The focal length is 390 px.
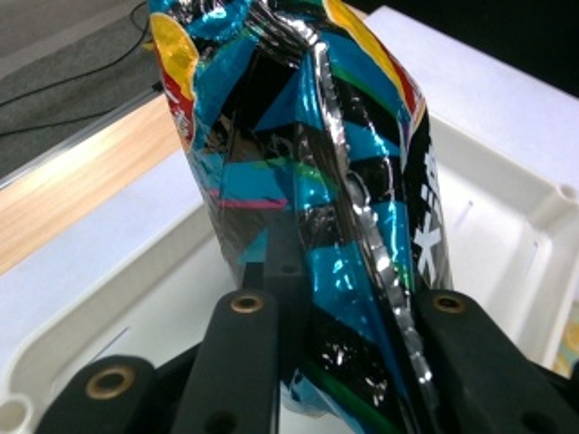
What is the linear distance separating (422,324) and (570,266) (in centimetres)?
23.3

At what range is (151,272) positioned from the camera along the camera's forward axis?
22.5 cm

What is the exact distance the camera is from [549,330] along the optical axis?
0.719ft

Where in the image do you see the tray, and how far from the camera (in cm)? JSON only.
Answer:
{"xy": [527, 237], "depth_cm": 29.5}

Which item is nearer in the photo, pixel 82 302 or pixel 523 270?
pixel 82 302

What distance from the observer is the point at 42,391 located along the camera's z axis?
7.43 inches

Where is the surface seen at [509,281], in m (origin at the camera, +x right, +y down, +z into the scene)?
(0.152, 0.045, 0.271)

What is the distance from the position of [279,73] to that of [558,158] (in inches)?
14.29

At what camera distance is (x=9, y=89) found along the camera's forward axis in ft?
4.164

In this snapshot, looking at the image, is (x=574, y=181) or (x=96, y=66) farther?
(x=96, y=66)

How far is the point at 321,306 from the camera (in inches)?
3.15

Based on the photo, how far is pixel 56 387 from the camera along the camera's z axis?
0.644ft

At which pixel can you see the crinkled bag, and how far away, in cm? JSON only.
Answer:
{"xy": [312, 172], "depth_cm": 8.5}

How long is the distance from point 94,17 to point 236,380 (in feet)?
6.094

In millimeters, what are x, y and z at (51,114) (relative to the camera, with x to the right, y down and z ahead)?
(-757, -325, 1239)

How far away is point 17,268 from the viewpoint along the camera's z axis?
0.234 metres

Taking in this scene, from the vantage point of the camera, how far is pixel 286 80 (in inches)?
3.54

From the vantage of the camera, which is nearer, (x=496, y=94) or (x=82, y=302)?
(x=82, y=302)

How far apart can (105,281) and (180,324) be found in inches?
1.93
